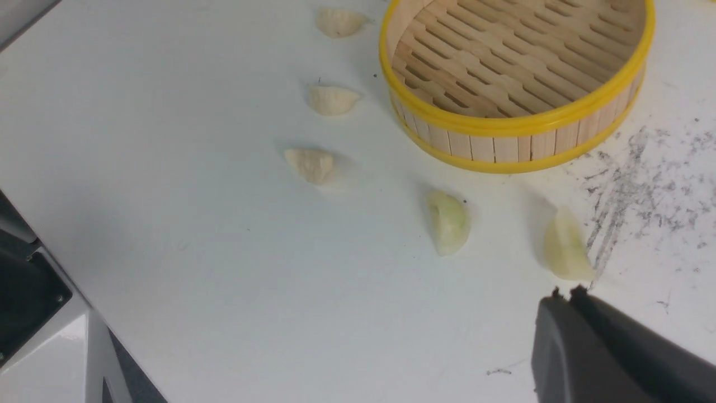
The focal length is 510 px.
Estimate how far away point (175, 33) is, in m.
0.663
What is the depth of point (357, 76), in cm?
53.4
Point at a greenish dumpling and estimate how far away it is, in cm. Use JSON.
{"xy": [566, 245], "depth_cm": 36.5}
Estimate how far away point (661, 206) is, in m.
0.383
